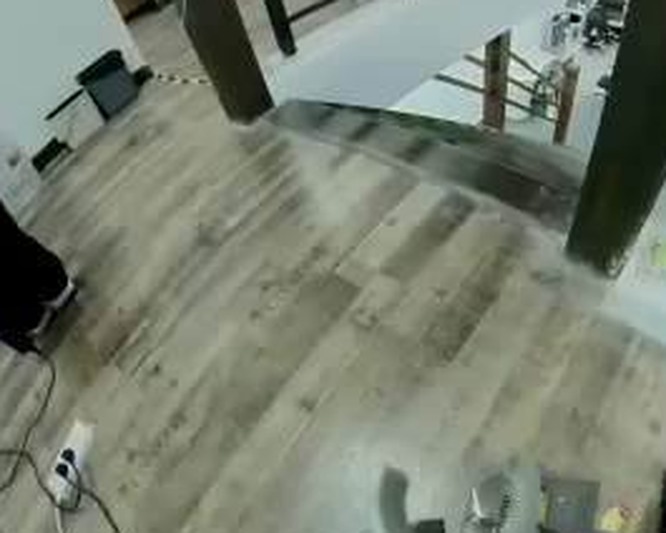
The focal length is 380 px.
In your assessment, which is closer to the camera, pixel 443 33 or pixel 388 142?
pixel 388 142

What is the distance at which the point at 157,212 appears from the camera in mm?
1469

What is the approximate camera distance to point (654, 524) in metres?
0.426

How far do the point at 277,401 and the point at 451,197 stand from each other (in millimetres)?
718

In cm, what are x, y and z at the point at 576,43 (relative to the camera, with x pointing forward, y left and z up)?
(491.9, -348.9, 376.1)

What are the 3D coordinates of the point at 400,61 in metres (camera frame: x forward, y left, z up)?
(2.049, -0.313, 1.147)

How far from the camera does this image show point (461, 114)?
3122 mm

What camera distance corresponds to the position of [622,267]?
0.707 m

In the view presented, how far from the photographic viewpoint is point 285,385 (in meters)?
0.873

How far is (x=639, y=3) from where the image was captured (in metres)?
0.377

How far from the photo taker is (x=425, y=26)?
207.0 centimetres

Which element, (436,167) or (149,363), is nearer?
(149,363)

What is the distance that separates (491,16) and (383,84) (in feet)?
4.015

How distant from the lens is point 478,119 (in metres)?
3.345

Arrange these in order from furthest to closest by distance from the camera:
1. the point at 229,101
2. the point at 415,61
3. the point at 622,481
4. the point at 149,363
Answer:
the point at 415,61 > the point at 229,101 > the point at 149,363 > the point at 622,481

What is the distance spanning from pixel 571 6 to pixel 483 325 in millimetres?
6883

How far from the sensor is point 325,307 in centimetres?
96.6

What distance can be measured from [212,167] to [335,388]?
105.9 cm

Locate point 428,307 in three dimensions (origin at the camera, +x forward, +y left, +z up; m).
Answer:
(0.872, -0.220, -0.095)

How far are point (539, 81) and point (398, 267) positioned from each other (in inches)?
170.84

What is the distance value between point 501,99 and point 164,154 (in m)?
2.700

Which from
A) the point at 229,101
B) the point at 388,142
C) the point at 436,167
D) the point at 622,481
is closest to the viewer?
the point at 622,481

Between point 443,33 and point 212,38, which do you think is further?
point 443,33
